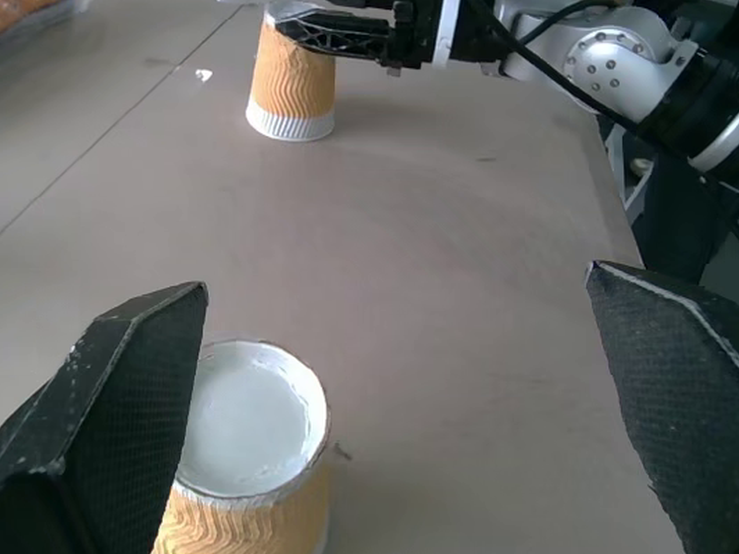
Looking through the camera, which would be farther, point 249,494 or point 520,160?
point 520,160

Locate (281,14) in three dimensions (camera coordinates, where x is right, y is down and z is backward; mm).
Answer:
(-60, -178, -365)

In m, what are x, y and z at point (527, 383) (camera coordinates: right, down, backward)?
(0.081, 0.055, -0.289)

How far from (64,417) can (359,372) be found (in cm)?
21.9

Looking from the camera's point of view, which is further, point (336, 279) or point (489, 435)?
point (336, 279)

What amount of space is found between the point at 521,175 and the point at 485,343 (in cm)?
18.1

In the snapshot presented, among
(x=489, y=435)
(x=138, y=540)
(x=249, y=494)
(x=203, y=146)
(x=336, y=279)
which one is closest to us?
(x=138, y=540)

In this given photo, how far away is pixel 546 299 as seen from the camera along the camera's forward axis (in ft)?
1.106

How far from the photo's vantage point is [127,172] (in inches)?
13.87

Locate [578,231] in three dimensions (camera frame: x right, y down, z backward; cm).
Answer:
(14.5, -3.2, -38.8)

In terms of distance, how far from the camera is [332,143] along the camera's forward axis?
1.378ft

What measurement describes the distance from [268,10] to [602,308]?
13.92 inches

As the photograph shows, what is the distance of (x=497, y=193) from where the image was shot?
40.8cm

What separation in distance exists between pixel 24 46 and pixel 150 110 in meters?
0.142

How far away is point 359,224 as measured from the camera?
0.358 m

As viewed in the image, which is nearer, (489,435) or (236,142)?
(489,435)

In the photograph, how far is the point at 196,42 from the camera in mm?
498

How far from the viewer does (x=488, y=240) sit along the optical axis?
0.368 metres

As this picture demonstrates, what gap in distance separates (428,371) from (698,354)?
216 mm

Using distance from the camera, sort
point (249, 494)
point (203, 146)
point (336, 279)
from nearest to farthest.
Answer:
point (249, 494), point (336, 279), point (203, 146)

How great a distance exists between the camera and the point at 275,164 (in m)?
0.388

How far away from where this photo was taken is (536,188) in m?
0.422

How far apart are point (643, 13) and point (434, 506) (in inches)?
12.26
